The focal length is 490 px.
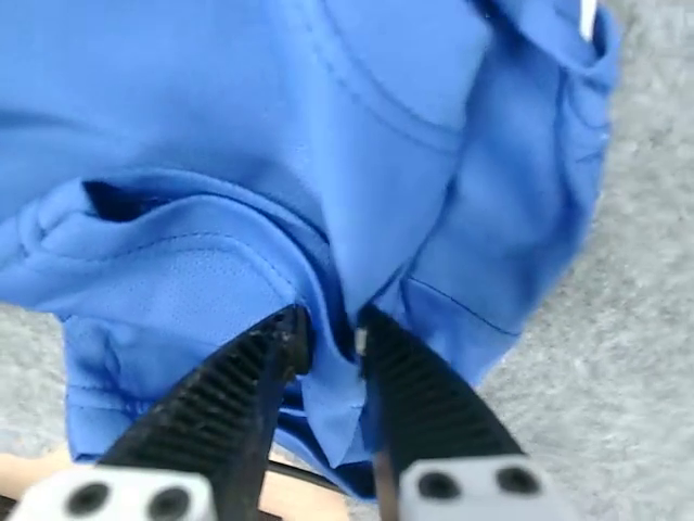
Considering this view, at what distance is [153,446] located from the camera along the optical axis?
85mm

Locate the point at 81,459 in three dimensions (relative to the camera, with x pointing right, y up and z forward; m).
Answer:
(-0.070, -0.056, 0.135)

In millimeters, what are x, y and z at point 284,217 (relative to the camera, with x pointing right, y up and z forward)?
(-14, 9, 121)

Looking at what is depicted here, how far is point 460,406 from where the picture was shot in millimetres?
93

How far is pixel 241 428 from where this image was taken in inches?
3.60

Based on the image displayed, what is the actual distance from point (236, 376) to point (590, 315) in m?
0.096

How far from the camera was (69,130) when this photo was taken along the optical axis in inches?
4.64

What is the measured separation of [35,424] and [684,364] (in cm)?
21.6

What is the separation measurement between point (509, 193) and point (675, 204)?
40 millimetres

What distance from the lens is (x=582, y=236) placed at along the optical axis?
11.6 centimetres

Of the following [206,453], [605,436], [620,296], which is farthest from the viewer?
[605,436]

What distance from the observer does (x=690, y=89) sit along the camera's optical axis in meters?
0.103

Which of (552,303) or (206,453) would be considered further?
(552,303)

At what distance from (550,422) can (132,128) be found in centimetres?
14.8

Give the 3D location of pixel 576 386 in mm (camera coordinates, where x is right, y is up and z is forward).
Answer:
(71, -40, 149)

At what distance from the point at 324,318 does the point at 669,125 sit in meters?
0.090

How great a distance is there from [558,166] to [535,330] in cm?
5.0

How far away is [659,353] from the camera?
139 mm

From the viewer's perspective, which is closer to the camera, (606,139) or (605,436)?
(606,139)

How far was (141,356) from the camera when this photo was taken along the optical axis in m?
0.141

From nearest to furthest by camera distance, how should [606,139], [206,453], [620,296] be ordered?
[206,453]
[606,139]
[620,296]

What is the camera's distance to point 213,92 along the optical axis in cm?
11.3
